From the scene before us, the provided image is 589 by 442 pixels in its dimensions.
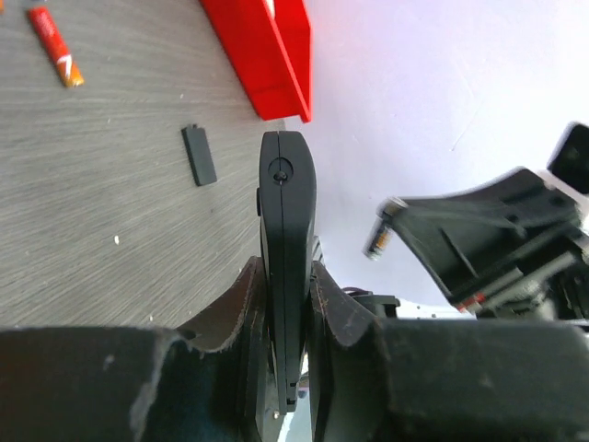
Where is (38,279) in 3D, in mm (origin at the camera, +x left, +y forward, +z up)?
(132, 183, -29)

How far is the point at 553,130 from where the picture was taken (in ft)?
2.162

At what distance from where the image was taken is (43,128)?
199mm

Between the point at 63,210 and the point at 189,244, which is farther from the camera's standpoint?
the point at 189,244

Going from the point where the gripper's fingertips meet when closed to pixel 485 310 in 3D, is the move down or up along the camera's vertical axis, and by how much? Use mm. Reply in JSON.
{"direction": "down", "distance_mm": 44}

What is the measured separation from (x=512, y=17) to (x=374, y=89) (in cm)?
25.7

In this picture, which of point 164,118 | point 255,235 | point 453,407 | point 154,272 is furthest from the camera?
point 255,235

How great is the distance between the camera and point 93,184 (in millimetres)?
227

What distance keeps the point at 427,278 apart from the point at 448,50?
1.517 feet

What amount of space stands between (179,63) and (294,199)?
325mm

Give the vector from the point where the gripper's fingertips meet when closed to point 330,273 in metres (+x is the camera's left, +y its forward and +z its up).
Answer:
(-0.086, 0.698, -0.099)

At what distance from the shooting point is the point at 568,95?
63.7 centimetres

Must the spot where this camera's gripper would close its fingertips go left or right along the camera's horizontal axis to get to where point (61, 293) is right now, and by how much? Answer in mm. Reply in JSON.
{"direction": "left", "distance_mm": 124}

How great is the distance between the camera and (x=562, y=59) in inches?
24.51

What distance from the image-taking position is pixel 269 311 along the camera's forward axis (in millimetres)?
109

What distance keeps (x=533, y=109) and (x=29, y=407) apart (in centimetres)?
80.8

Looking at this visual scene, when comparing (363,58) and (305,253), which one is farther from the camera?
(363,58)

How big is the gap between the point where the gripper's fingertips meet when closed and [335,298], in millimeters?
53

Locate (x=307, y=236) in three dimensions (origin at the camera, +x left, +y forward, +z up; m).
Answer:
(-0.003, 0.089, -0.003)

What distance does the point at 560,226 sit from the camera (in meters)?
0.224

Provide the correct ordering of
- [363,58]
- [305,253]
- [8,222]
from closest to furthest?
[305,253]
[8,222]
[363,58]

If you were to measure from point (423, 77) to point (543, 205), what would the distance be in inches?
20.79

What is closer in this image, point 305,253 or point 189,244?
point 305,253

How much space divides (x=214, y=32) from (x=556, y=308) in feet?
1.514

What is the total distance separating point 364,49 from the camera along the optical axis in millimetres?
688

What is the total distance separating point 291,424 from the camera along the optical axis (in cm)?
46.4

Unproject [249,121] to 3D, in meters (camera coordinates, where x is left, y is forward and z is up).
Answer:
(0.066, 0.520, 0.147)
